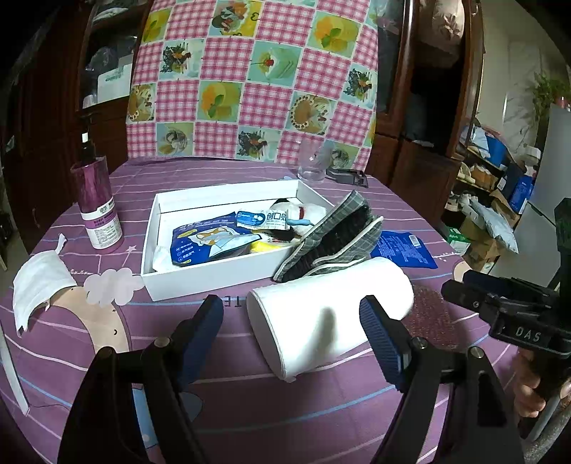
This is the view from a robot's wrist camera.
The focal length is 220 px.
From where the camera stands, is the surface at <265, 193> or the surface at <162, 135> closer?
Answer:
the surface at <265, 193>
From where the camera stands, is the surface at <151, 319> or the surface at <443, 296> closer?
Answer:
the surface at <443, 296>
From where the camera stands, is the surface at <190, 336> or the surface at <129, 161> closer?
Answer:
the surface at <190, 336>
